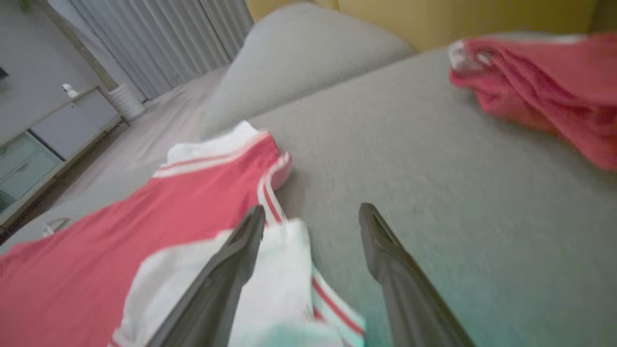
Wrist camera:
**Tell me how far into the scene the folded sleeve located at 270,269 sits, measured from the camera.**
Roughly 157 mm.

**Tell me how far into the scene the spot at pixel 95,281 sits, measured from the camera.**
Roughly 210 mm.

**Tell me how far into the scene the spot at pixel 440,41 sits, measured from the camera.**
Roughly 468 mm.

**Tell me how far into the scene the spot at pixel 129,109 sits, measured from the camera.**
Roughly 2751 mm.

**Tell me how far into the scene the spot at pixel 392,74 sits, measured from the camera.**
Roughly 311 mm.

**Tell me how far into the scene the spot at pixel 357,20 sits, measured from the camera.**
Roughly 699 mm.

